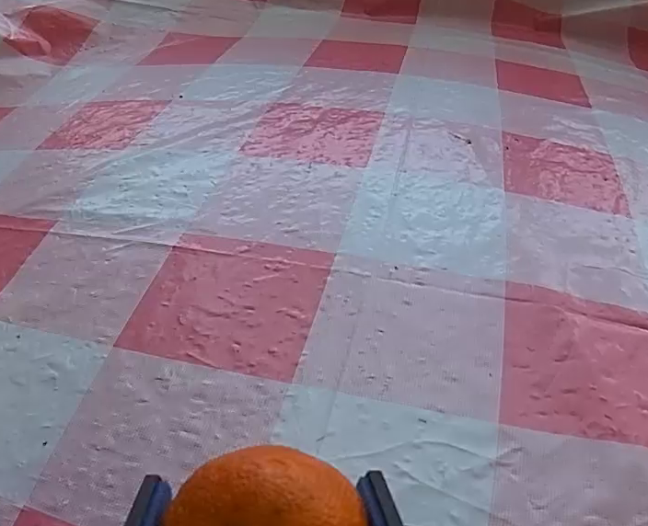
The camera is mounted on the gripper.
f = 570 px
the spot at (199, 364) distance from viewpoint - 15.8 centimetres
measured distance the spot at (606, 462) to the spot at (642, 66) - 35.9 centimetres
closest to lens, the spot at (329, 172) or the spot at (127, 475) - the spot at (127, 475)
